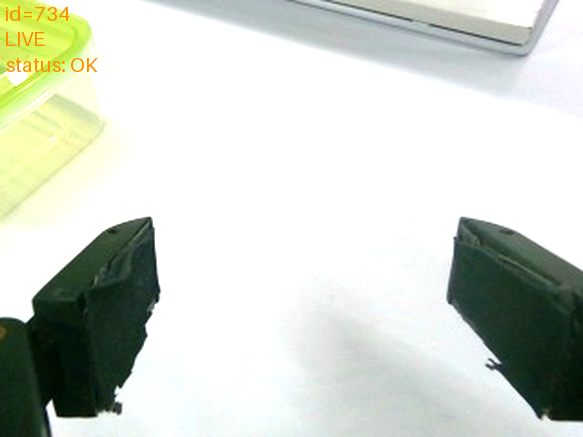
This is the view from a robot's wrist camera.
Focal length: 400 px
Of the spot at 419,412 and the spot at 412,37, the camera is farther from the spot at 412,37.
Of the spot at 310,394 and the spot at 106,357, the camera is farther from the spot at 310,394.
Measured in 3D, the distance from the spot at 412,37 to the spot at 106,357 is 0.23 meters.
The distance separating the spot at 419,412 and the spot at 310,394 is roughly 0.03 meters.
